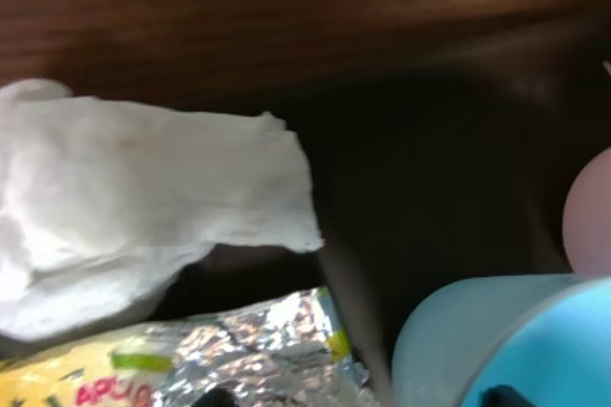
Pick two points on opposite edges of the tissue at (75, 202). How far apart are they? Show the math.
Actual size ≈ 6.6 cm
Endpoints: (52, 82), (99, 324)
Size in pixels = √((99 − 52)² + (324 − 82)²) = 247 px
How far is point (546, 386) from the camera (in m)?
0.172
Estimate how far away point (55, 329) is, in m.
0.145
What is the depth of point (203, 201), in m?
0.142
